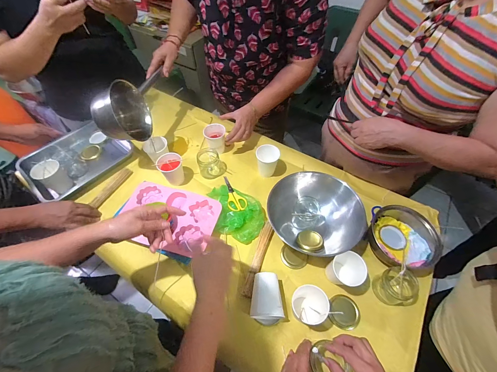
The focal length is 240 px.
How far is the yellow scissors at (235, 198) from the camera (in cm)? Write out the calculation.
Opposite edges: (223, 177), (247, 205)
Real span across the line of sight ≈ 11.0 cm
Apparent span = √((247 - 223)² + (205 - 177)²) = 37 px
Depth = focal length · real span / apparent span = 240 · 11.0 / 37 = 71.4 cm
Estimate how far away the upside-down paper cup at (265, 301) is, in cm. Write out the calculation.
Opposite edges: (260, 272), (269, 325)
Real span across the line of sight ≈ 12.2 cm
Apparent span = √((269 - 260)² + (325 - 272)²) = 54 px
Depth = focal length · real span / apparent span = 240 · 12.2 / 54 = 54.2 cm
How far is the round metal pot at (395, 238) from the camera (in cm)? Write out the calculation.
Opposite edges: (368, 239), (441, 240)
Real span across the line of sight ≈ 18.0 cm
Apparent span = √((441 - 368)² + (240 - 239)²) = 73 px
Depth = focal length · real span / apparent span = 240 · 18.0 / 73 = 59.2 cm
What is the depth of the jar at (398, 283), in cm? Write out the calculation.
Opposite edges: (372, 286), (419, 286)
Real span across the line of sight ≈ 10.5 cm
Apparent span = 419 - 372 = 47 px
Depth = focal length · real span / apparent span = 240 · 10.5 / 47 = 53.6 cm
